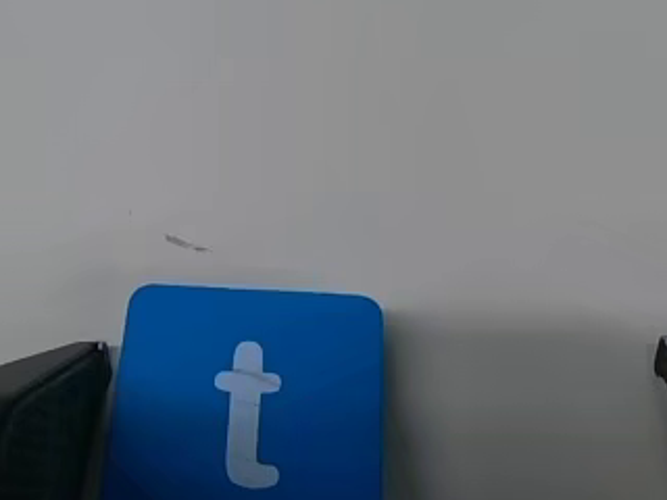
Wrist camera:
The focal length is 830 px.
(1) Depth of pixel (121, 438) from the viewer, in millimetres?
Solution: 94mm
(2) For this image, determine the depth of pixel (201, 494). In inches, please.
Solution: 3.6in
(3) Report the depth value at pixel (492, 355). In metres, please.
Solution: 0.112m
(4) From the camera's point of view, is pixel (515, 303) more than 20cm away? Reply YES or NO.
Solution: NO
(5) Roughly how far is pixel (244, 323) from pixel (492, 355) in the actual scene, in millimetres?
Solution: 35mm
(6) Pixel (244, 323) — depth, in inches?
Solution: 3.9in
